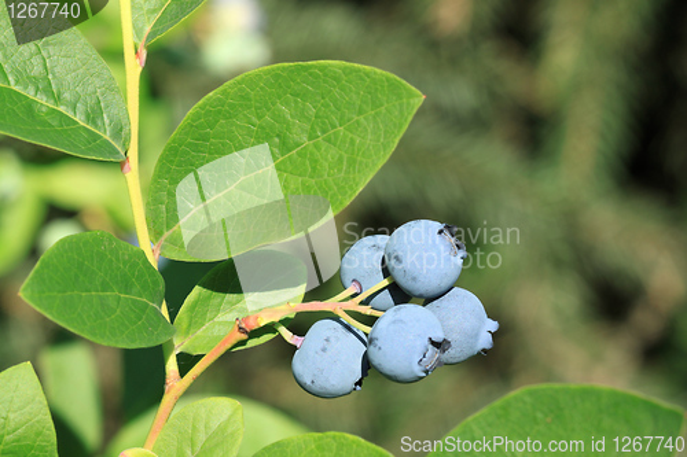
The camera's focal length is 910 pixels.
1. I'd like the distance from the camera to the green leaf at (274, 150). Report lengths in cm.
15.9 cm
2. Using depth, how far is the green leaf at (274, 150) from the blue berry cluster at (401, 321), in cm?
3.8 cm
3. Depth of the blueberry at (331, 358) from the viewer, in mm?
164 mm
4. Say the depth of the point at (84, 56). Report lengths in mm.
159 mm
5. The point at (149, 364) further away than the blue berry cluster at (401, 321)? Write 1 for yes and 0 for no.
1
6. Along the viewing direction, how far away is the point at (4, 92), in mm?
153 mm
